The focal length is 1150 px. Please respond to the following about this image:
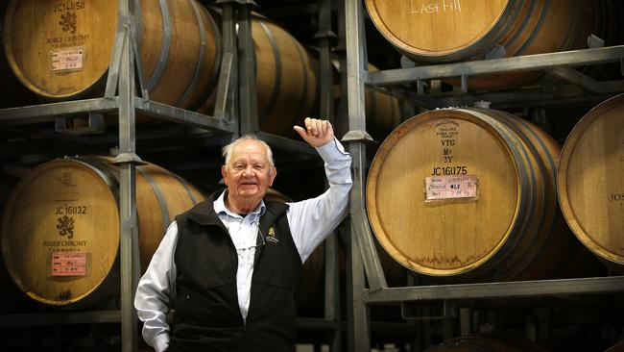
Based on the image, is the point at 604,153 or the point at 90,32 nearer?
the point at 604,153

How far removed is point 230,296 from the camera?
6.60 m

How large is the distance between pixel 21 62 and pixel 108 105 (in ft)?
3.30

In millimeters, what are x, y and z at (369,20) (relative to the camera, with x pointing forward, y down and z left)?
(10547, -1416, -522)

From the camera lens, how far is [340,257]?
1018cm

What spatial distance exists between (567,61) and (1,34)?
4.15 metres

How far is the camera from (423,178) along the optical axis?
6926 mm

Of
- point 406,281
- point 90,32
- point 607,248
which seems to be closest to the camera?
point 607,248

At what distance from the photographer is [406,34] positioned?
23.4 ft

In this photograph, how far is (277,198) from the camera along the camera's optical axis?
9.29 m

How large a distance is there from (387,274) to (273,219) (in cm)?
283

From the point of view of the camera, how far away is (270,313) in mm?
6625

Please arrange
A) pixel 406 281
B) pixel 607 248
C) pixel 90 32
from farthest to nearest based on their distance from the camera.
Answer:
1. pixel 406 281
2. pixel 90 32
3. pixel 607 248

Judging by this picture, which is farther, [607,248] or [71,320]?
[71,320]

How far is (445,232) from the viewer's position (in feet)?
22.4

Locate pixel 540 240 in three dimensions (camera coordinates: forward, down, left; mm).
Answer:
(6855, 385, -1359)

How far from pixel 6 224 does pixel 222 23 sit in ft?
7.44

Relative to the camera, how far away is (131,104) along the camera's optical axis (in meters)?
7.48

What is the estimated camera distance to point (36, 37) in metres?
8.02

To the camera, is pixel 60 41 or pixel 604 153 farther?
pixel 60 41

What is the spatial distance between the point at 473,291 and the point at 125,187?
91.9 inches

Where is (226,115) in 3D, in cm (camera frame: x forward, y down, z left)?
(869, -45, 65)

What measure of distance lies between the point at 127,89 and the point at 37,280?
150 cm
